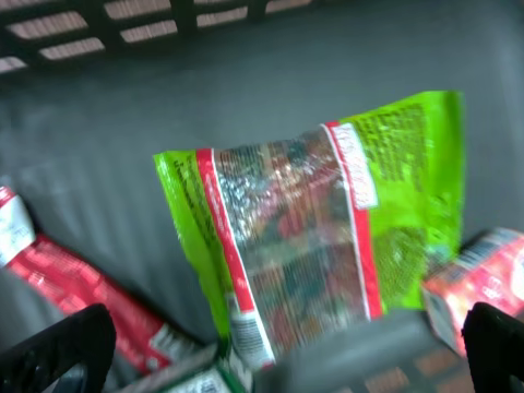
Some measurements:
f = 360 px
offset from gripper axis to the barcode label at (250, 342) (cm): 2 to the left, 9 down
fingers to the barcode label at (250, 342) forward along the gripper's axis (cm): 7
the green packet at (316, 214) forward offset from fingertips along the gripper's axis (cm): 10
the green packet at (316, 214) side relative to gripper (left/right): right
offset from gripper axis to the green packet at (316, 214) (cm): 1 to the right, 2 down
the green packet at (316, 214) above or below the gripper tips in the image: above
